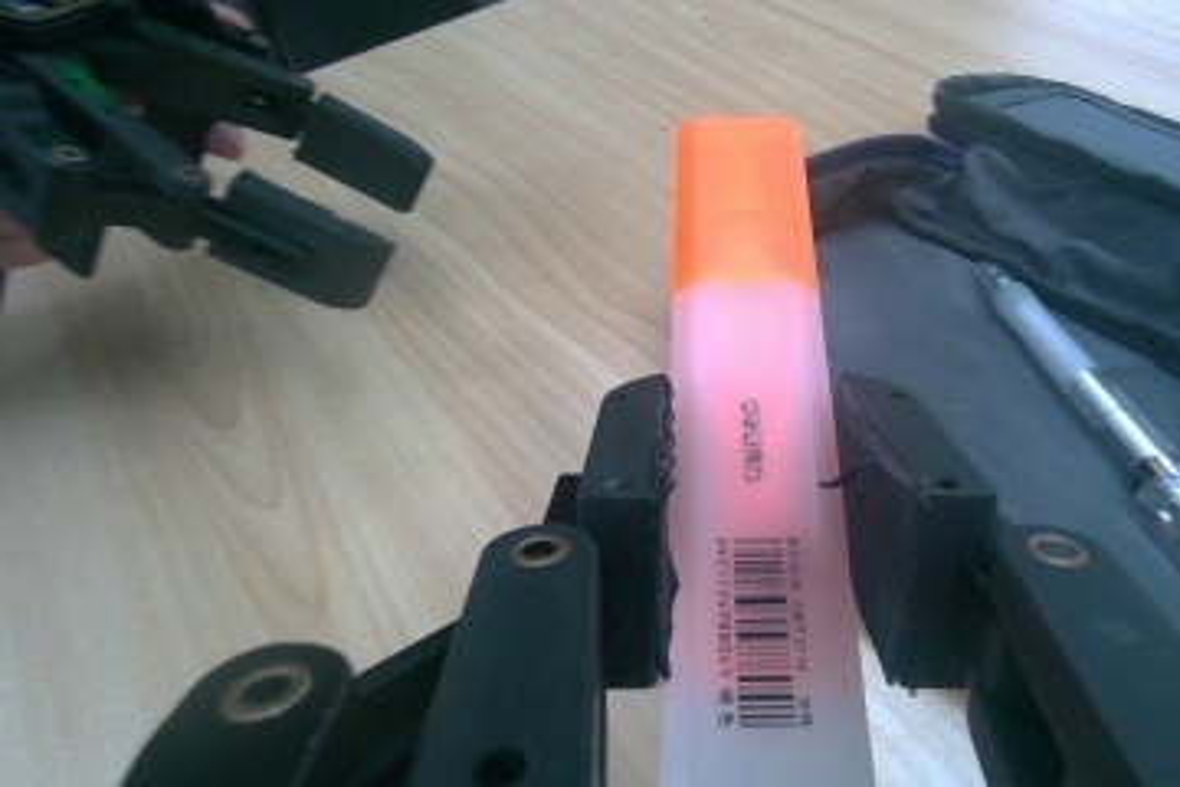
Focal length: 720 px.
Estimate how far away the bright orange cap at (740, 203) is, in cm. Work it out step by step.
Physical size ≈ 2.2 cm
Endpoints: (678, 205), (809, 202)
Size in the image = √((809 - 678)² + (205 - 202)²) = 131 px
Depth = focal length · physical size / size in the image = 720 · 2.2 / 131 = 12.1 cm
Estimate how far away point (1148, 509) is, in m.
0.184
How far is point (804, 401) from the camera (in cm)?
9.4
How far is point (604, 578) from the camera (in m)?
0.071
